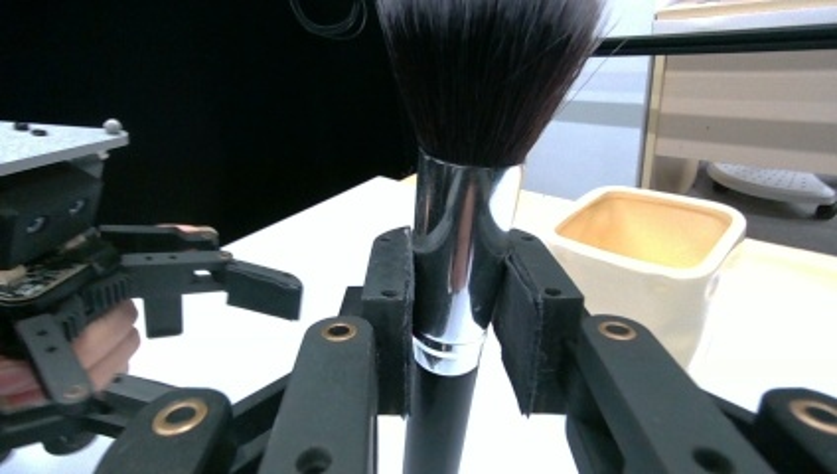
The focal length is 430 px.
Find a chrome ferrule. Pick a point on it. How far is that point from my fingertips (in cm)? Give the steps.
Where the fingertips would meet: pixel (451, 269), depth ≈ 11.2 cm
Chrome ferrule: pixel (466, 194), depth ≈ 7.8 cm
Ahead = object depth - fingertip depth = 7.8 - 11.2 = -3.4 cm
Right of the fingertips ≈ 0.0 cm
Down from the fingertips ≈ -1.6 cm
Distance = √(ahead² + right² + down²) = √((-3.4)² + 0.0² + (-1.6)²) = 3.8 cm
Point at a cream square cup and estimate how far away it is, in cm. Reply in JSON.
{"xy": [640, 241], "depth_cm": 26.8}
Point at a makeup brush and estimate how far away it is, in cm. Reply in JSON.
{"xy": [490, 56], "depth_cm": 6.4}
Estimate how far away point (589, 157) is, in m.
1.504
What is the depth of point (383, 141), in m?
1.667
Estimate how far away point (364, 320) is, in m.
0.072
